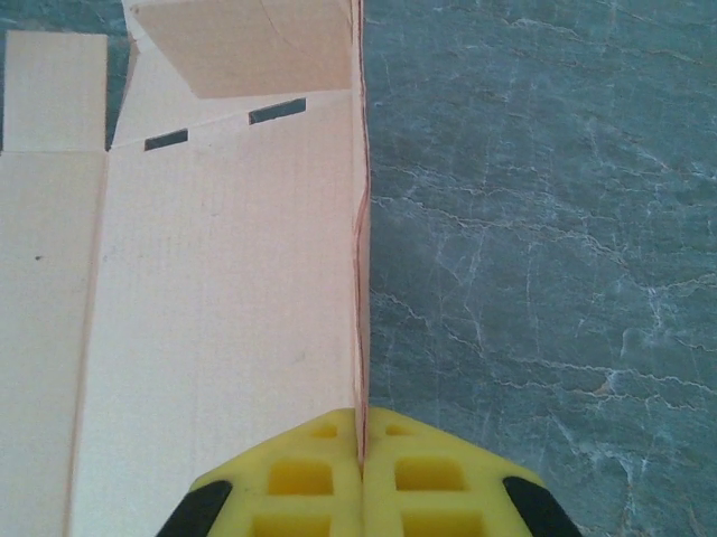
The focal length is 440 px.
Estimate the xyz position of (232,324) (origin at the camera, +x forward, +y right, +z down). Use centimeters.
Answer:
(12.6, -3.8, 1.7)

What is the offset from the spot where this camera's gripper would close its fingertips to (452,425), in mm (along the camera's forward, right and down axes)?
(70, 33, 25)

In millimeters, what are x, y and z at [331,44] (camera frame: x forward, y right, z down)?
(129, -9, -66)

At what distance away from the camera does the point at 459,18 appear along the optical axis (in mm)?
268

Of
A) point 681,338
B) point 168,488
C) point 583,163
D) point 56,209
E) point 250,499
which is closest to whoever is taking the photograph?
point 250,499

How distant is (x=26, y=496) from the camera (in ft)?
0.413

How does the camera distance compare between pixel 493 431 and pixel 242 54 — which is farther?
pixel 493 431

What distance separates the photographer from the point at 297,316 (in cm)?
12.3

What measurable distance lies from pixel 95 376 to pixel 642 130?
27.1cm

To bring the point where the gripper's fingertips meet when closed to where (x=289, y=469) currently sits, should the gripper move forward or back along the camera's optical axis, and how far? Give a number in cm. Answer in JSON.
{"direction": "back", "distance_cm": 2.2}

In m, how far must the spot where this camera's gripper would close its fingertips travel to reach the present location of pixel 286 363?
0.035

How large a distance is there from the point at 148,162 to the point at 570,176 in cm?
18.8

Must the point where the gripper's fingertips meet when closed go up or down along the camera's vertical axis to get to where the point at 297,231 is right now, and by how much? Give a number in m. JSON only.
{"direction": "up", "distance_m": 0.045}

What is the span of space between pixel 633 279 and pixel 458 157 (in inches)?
3.83

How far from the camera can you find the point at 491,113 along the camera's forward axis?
23.3 cm

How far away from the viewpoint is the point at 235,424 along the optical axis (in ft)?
0.391

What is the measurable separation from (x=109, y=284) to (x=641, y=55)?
0.301 meters

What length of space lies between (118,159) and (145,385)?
0.080m

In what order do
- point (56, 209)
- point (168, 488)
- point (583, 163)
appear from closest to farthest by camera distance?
point (168, 488) < point (56, 209) < point (583, 163)

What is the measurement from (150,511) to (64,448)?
1.33 inches

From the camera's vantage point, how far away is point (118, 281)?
0.459 feet

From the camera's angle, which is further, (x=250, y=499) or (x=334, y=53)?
(x=334, y=53)

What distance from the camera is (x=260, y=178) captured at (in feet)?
0.435

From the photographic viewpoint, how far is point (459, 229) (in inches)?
7.89

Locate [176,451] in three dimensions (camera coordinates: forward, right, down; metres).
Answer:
(0.122, -0.052, 0.052)

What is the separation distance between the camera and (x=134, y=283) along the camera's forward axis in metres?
0.138

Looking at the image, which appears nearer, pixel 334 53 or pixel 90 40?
pixel 334 53
